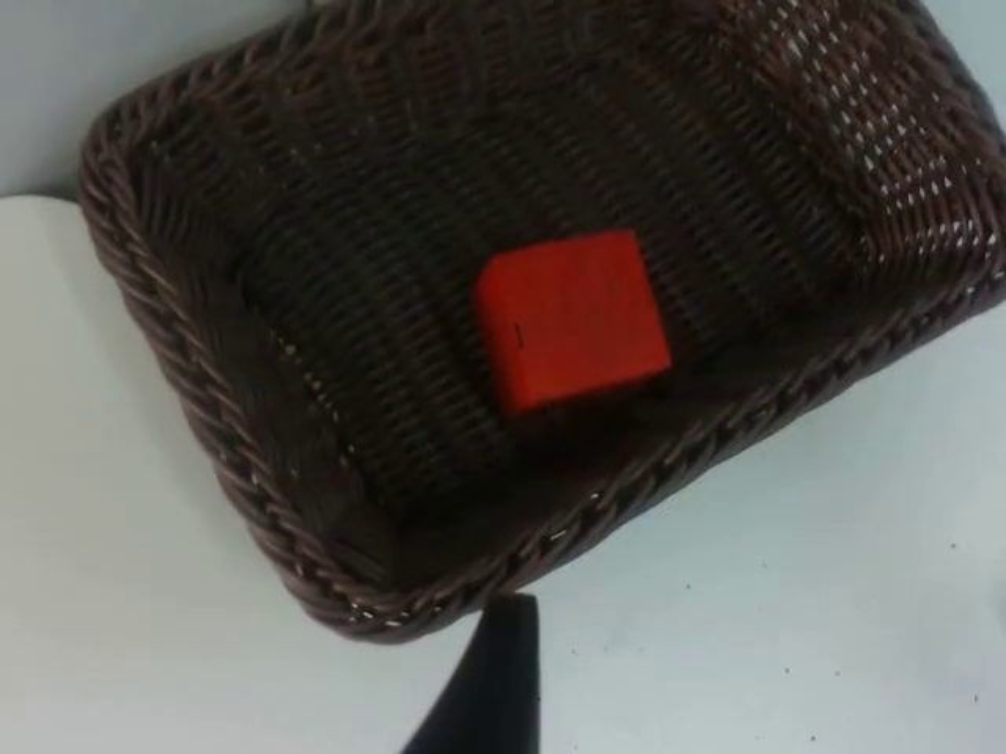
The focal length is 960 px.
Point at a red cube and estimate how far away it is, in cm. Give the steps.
Position in the image: (568, 307)
Edge pixels: (485, 341), (652, 295)
Size in the image = √((652 − 485)² + (341 − 295)²) = 173 px
Real size ≈ 5.9 cm
Distance = focal length × real size ÷ size in the image = 960 × 5.9 ÷ 173 = 32.7 cm
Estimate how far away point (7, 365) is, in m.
0.35
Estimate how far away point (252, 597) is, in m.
0.35
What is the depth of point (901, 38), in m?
0.35
